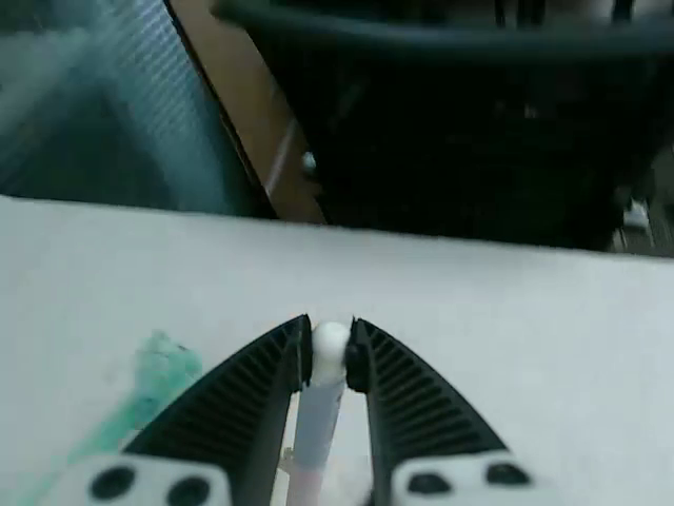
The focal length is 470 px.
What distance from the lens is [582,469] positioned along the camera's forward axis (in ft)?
1.117

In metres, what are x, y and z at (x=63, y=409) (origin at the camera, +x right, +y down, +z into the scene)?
(-0.255, 0.140, 0.428)

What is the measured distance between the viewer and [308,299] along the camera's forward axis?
1.535 ft

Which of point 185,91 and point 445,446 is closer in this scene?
point 445,446

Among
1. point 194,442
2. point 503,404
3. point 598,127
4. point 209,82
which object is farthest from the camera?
point 209,82

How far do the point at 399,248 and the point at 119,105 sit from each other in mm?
717

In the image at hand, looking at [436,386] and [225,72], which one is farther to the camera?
[225,72]

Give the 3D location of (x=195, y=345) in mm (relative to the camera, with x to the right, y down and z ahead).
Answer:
(-145, 87, 453)

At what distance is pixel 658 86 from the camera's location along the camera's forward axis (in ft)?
1.454

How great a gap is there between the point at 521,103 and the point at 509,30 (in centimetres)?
11.6

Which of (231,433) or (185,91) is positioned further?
(185,91)

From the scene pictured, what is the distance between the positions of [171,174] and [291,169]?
38.4 centimetres

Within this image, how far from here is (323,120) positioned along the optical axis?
24.35 inches

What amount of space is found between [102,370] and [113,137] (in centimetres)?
62.0

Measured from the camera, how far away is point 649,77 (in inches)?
16.94

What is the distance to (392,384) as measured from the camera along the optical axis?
107 mm

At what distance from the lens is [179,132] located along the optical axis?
108.7 cm

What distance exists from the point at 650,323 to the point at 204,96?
0.981 m

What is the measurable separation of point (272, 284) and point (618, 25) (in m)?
0.374

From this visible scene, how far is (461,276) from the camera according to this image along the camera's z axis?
0.461m

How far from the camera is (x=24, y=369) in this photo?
0.461 metres

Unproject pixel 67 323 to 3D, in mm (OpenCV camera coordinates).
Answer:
(-288, 72, 491)

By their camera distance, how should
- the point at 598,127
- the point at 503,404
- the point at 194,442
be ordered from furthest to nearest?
the point at 598,127 → the point at 503,404 → the point at 194,442
